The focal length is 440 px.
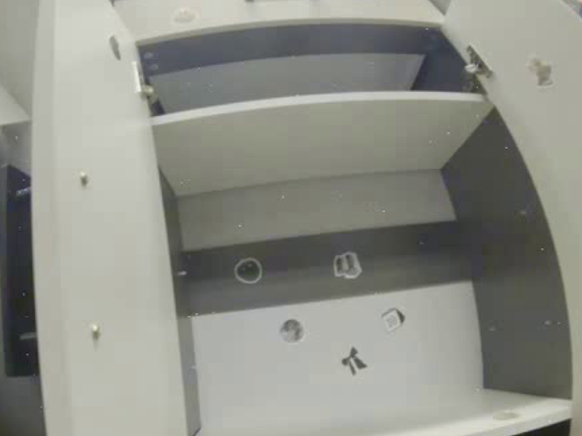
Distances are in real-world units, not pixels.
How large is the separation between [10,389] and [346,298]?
76.9 cm

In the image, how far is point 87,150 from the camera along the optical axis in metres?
0.253

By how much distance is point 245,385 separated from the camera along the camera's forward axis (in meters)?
0.665

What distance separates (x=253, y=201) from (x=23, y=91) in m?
2.428

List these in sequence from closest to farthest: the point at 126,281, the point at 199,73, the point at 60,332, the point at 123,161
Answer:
the point at 60,332
the point at 126,281
the point at 123,161
the point at 199,73

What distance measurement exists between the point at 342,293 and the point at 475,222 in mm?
289

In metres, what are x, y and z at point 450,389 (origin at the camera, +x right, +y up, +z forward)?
(0.312, -0.309, 0.692)

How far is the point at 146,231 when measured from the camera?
0.363 m

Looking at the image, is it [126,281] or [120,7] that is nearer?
[126,281]

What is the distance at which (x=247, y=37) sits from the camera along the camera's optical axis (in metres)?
0.626

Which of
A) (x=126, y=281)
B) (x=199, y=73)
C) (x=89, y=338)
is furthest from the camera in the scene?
(x=199, y=73)

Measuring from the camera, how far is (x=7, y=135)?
1076mm

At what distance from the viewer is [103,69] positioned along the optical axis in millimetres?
345

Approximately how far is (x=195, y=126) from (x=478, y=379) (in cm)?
67.0

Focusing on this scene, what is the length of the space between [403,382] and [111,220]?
0.612 m

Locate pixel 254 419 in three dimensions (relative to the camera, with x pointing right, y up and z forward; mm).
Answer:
(-42, -370, 643)

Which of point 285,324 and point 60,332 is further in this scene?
point 285,324

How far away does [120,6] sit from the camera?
0.605 meters

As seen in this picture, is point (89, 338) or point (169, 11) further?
point (169, 11)

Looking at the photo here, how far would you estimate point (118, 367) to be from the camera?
0.221 m

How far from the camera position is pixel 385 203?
2.664 ft

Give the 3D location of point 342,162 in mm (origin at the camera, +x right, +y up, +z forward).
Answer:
(95, 111, 764)

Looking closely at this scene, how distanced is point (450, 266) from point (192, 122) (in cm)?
52.9
